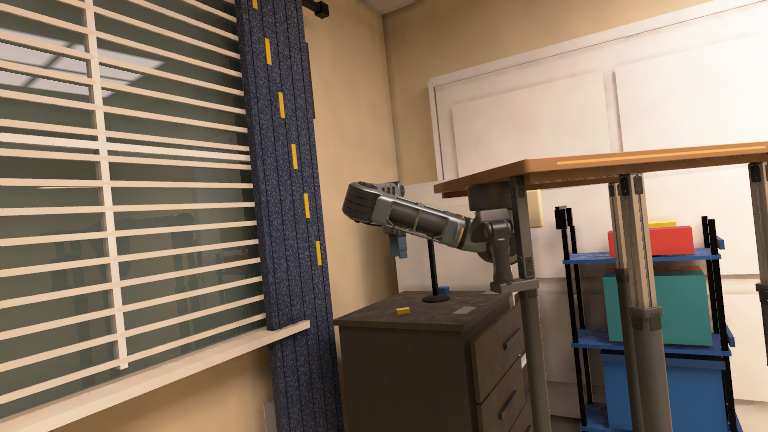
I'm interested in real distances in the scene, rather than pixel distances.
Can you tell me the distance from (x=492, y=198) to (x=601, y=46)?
171.6 centimetres

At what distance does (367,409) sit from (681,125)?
2.02 metres

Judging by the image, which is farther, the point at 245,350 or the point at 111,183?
the point at 245,350

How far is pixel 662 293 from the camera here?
2001 millimetres

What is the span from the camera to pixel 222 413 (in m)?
1.75

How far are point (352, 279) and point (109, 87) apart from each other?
5.168 ft

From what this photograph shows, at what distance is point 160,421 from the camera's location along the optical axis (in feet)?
5.03

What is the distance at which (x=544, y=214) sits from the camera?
2554 mm

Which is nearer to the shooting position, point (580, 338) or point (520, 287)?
point (520, 287)

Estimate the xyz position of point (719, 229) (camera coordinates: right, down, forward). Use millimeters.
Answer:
(1616, 65, 2143)

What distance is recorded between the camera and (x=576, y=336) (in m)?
2.18

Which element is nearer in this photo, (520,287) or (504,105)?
(520,287)

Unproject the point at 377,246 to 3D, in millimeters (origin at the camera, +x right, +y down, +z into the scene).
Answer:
(-41, 194, 2830)

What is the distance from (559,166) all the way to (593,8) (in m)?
1.97

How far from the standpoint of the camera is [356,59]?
9.241 feet

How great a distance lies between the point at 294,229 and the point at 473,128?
1.38 meters

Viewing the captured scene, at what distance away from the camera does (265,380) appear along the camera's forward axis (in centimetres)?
194.6

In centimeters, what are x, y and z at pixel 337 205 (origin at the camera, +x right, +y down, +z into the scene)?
(-26.2, -5.9, 250.8)

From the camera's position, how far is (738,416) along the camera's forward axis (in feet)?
7.08

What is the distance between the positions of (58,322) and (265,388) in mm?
962

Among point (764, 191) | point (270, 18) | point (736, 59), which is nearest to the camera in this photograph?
point (764, 191)

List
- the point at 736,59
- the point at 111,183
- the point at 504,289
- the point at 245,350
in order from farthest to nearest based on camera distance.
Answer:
the point at 736,59 > the point at 245,350 > the point at 111,183 > the point at 504,289

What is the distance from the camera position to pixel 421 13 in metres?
3.00
